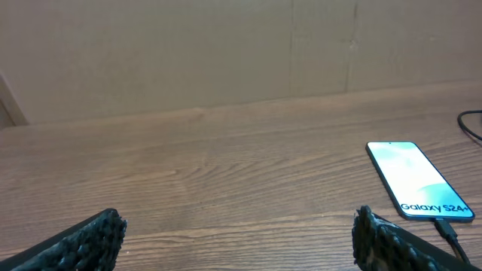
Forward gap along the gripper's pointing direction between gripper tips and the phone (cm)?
16.8
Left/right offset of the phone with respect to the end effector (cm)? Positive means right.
23.2
